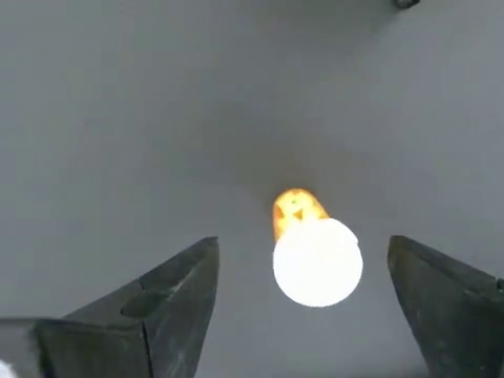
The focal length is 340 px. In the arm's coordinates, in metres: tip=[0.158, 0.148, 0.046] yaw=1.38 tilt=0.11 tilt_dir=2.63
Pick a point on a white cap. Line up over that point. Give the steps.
White cap: at (316, 257)
Going straight down, the gripper lands at: (302, 249)
Offset right in the picture ≈ 0.004 m
Offset up in the picture ≈ -0.001 m
Picture right, in the arm's axes = (cos(yaw), sin(yaw)) = (cos(1.38), sin(1.38)) = (0.190, 0.982)
Picture up, in the arm's axes = (-sin(yaw), cos(yaw)) = (-0.982, 0.190)
Move = offset right · picture right + offset up · picture up = 0.004 · (0.190, 0.982) + (-0.001) · (-0.982, 0.190) = (0.002, 0.004) m
Goal = tip + move = (0.158, 0.148) + (0.002, 0.004) = (0.160, 0.152) m
Length of the move = √(0.002² + 0.004²) = 0.004 m
Lined up before moving (within 0.02 m)? 0.004 < 0.02, so yes
